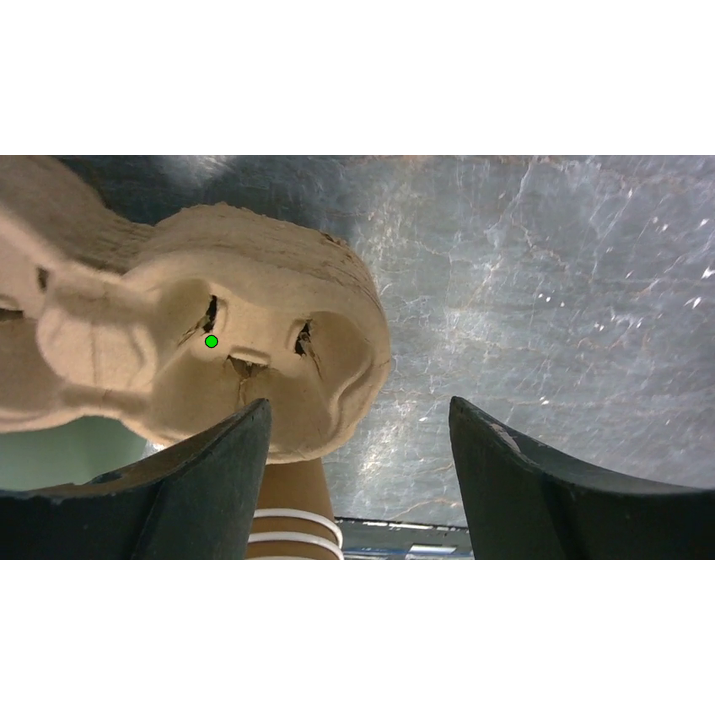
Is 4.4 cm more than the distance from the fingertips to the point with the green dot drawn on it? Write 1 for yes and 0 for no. 0
